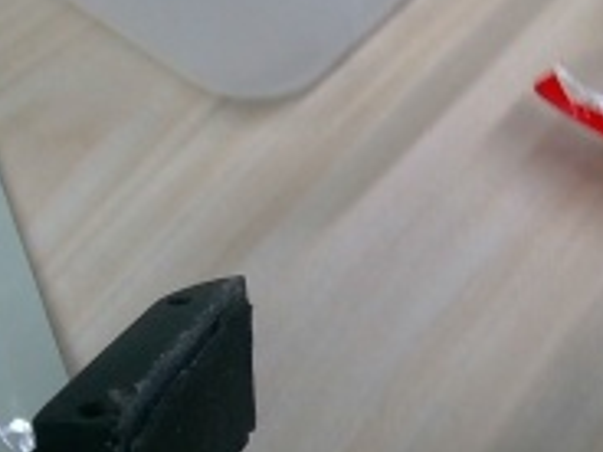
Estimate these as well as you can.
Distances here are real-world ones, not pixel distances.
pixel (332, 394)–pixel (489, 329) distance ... 3.6cm.
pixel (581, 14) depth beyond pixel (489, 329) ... 4.2cm.
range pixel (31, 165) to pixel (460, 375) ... 10.9cm.
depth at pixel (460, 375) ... 14.3cm.
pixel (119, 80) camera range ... 19.1cm.
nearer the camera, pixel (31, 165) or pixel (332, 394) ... Pixel (332, 394).
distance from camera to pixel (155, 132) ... 18.2cm.
